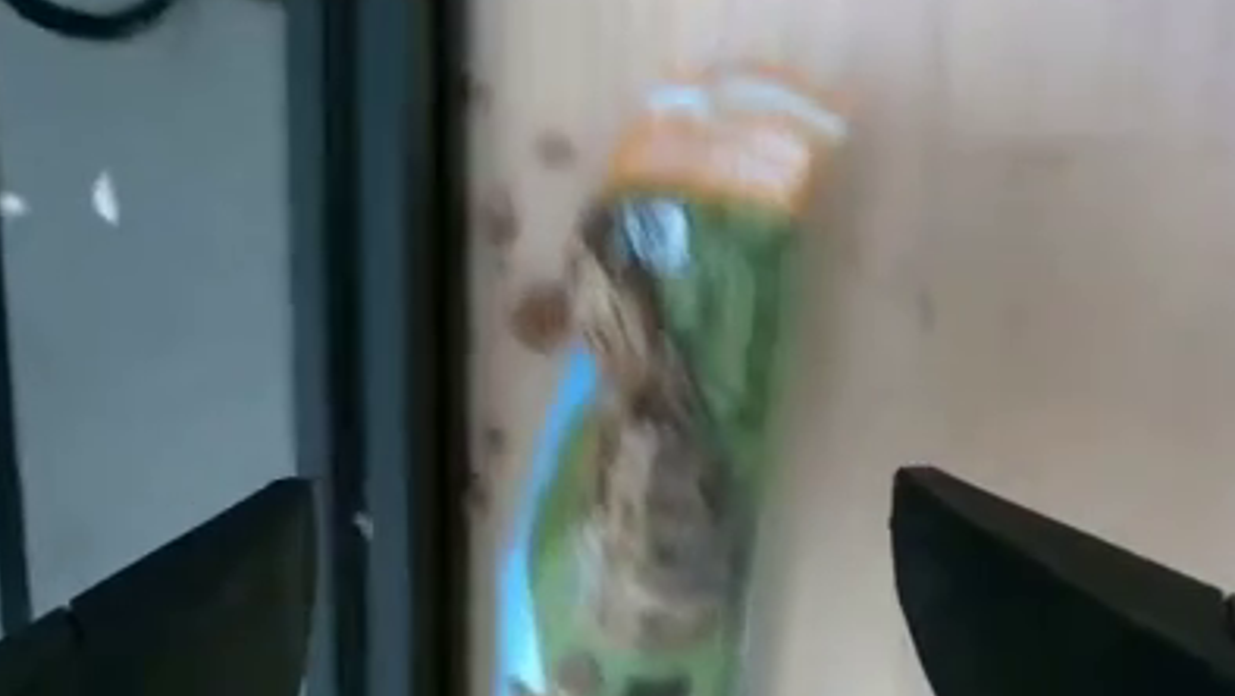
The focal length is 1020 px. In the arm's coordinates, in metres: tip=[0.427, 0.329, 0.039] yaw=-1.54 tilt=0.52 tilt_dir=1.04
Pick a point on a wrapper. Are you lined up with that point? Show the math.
Wrapper: pixel (637, 518)
Going straight down, the gripper lands at: (625, 487)
Gap right in the image: about 0.002 m
Gap up in the image: about -0.003 m
Image right, in the arm's axes = (cos(yaw), sin(yaw)) = (cos(-1.54), sin(-1.54)) = (0.031, -1.000)
Image up, in the arm's axes = (-sin(yaw), cos(yaw)) = (1.000, 0.031)
Move = gap right * image right + gap up * image up = 0.002 * (0.031, -1.000) + (-0.003) * (1.000, 0.031) = (-0.003, -0.002) m
Goal = tip + move = (0.427, 0.329) + (-0.003, -0.002) = (0.424, 0.327) m
Distance to move = sqrt((-0.003)^2 + (-0.002)^2) = 0.004 m
Lined up (within 0.02 m)? 0.004 < 0.02, so yes
